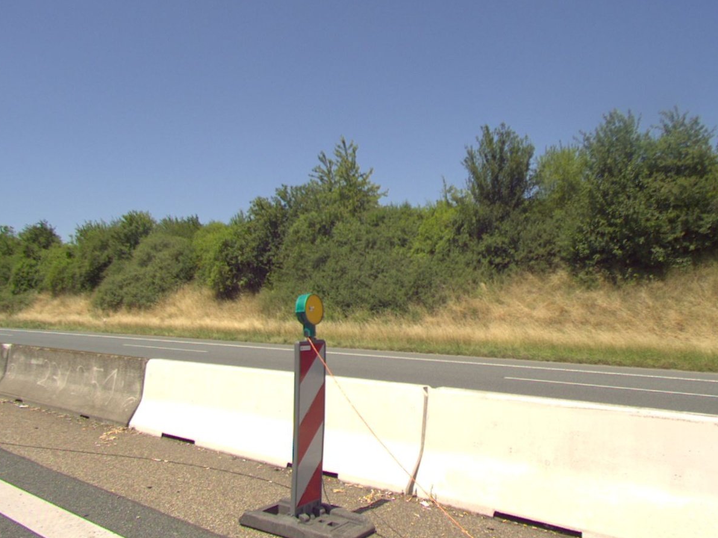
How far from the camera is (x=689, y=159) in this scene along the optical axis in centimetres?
2605

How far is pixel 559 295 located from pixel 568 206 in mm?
4100

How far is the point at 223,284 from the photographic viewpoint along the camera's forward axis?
1674 inches

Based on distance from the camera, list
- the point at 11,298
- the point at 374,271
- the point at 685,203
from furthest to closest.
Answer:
the point at 11,298, the point at 374,271, the point at 685,203

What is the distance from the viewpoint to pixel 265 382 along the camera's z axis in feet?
41.3

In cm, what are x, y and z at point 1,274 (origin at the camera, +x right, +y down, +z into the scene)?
(-4115, 67, 6991)

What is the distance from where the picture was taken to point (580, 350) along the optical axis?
2089cm

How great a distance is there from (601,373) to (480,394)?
7.47 metres

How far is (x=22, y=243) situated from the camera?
224ft

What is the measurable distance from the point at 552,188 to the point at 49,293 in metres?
49.7

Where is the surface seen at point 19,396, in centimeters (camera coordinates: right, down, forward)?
(-498, 183, 884)

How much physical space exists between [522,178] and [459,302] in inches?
292

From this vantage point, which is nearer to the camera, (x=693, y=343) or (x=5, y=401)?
(x=5, y=401)

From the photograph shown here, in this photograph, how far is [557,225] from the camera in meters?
30.2

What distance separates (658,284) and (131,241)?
147 feet

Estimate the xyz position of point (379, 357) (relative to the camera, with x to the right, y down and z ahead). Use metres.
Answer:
(0.78, 3.21, 22.23)

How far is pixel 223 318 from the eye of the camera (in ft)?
130

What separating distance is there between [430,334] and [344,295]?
8.57m

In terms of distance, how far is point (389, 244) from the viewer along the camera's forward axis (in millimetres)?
34904

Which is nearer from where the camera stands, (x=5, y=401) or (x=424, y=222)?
(x=5, y=401)

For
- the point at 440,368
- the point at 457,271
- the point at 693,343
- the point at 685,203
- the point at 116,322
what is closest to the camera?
the point at 440,368

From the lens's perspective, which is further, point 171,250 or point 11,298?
point 11,298

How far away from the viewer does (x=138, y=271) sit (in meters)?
49.3
